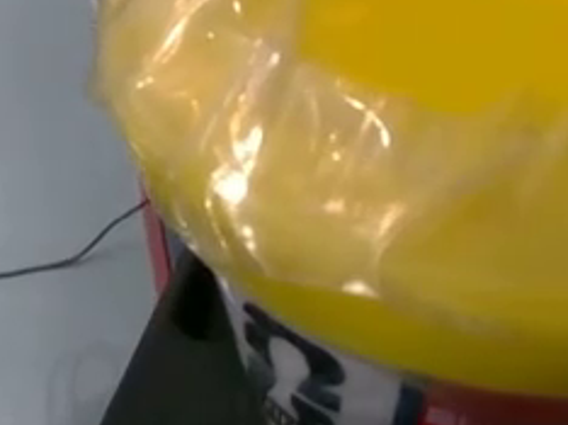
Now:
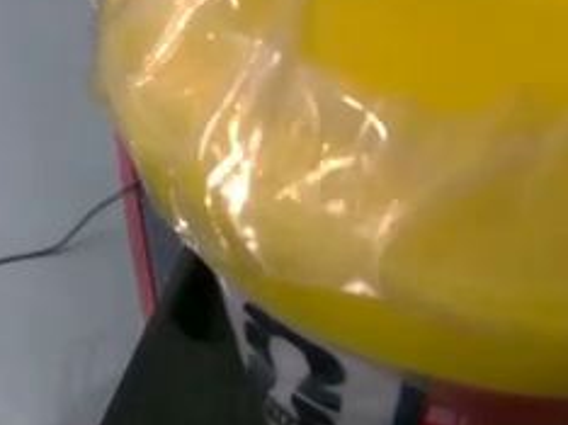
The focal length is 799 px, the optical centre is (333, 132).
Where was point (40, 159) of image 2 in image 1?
[53, 171]
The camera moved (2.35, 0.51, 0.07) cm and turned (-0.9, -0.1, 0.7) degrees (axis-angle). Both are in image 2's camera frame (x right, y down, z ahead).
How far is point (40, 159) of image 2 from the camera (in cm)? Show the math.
Same point in image 1: (53, 171)
Lens distortion: small
Corrected for the turn = (53, 171) rotated by (0.9, 0.1, -0.7) degrees = (55, 162)
Shift in x = 55 - 40 = 15 px
Pixels from centre = 55 - 333 = -278 px
Depth = (focal length * move right - pixels from centre * move ahead) / shift = (799 * 2.35 - (-278) * 0.07) / 15 = (1877.65 - (-19.46)) / 15 = 1897.11 / 15 = 126.5 cm
